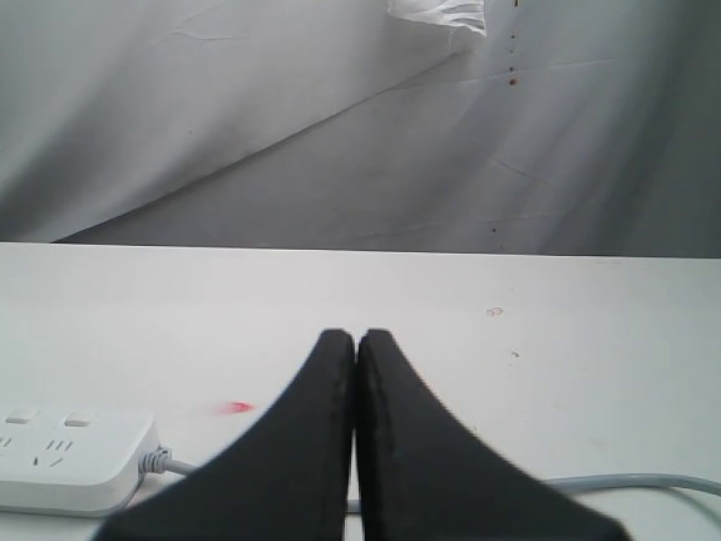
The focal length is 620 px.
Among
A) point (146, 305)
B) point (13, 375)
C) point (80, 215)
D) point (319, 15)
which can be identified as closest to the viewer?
point (13, 375)

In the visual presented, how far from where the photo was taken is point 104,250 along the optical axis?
76.8 centimetres

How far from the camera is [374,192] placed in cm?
107.5

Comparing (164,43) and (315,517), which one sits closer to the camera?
(315,517)

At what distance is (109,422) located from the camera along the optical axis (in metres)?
0.421

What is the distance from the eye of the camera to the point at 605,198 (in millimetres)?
1024

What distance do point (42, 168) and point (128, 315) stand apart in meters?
0.625

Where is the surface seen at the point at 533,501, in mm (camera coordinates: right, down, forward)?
(17, 23, 63)

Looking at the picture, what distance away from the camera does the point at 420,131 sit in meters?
1.019

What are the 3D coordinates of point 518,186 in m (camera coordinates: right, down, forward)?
(0.266, -0.142, 1.041)

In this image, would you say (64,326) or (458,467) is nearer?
(458,467)

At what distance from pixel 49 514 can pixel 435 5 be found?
0.793 m

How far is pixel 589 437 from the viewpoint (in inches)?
17.55

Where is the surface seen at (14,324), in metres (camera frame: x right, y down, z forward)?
(-0.338, 0.052, 0.607)

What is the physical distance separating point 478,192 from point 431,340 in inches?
21.65

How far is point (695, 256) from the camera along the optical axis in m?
1.018

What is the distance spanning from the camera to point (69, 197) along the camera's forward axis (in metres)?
1.119

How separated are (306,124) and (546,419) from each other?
70.5cm

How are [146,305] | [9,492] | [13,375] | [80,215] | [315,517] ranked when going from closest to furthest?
[315,517] < [9,492] < [13,375] < [146,305] < [80,215]

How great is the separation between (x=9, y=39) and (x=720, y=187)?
1.152 meters

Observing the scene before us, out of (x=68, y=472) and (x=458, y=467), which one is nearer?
(x=458, y=467)

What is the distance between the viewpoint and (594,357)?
533 mm

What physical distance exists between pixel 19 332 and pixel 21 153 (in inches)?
24.24
